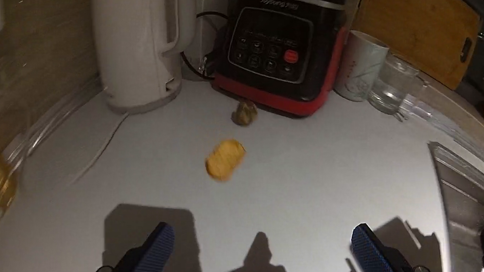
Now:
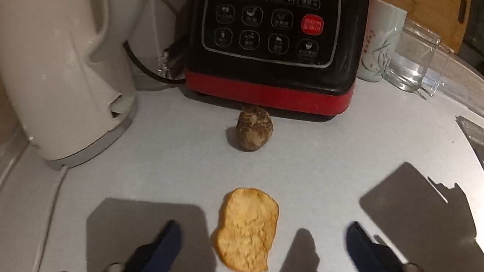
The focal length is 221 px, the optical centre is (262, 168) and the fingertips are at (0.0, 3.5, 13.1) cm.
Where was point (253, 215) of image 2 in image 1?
[230, 153]
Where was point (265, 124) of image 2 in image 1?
[251, 111]
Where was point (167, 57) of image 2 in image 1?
[206, 60]
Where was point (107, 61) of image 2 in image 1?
[170, 58]
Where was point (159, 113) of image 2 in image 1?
[193, 95]
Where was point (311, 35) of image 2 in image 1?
[290, 63]
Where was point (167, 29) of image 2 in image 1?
[209, 41]
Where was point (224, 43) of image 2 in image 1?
[240, 60]
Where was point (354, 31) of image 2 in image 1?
[319, 62]
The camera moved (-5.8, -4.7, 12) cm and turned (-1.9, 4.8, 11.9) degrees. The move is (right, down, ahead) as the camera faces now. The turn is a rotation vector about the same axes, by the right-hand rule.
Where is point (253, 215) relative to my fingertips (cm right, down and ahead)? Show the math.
In image 1: (230, 153)
Lens distortion: small
Without the rotation = (230, 153) rotated by (1.9, -4.8, -11.9) degrees = (208, 154)
Disparity in y = 154 - 215 = -61 px
Pixels from centre = 154 - 168 = -14 px
Depth = (focal length * move down - pixels from centre * move ahead) / disparity = (221 * (-4.7) - (-14) * 12) / (-61) = (-1038.7 - (-168)) / (-61) = -870.7 / (-61) = 14.3 cm
Right of the camera = (x - centre x) * depth / focal length = (253 - 262) * 14.3 / 221 = -0.6 cm
Down from the camera = (y - centre y) * depth / focal length = (215 - 168) * 14.3 / 221 = 3.0 cm
Offset = (right, down, depth) - fingertips = (-0.6, 3.0, 14.3) - (0.0, 3.5, 13.1) = (-0.6, -0.5, 1.2) cm
Between the fingers? maybe
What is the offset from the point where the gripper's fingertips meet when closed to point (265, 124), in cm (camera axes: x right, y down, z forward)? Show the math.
In image 1: (251, 111)
Lens distortion: small
Without the rotation = (251, 111) rotated by (1.9, -4.8, -11.9) degrees = (220, 108)
Disparity in x = 220 - 265 = -45 px
Pixels from centre = 220 - 262 = -42 px
Depth = (focal length * move right - pixels from centre * move ahead) / disparity = (221 * (-5.8) - (-42) * 12) / (-45) = (-1281.8 - (-504)) / (-45) = -777.8 / (-45) = 17.3 cm
Right of the camera = (x - centre x) * depth / focal length = (265 - 262) * 17.3 / 221 = 0.2 cm
Down from the camera = (y - centre y) * depth / focal length = (124 - 168) * 17.3 / 221 = -3.4 cm
Offset = (right, down, depth) - fingertips = (0.2, -3.4, 17.3) - (0.0, 3.5, 13.1) = (0.2, -6.9, 4.2) cm
Between the fingers? no
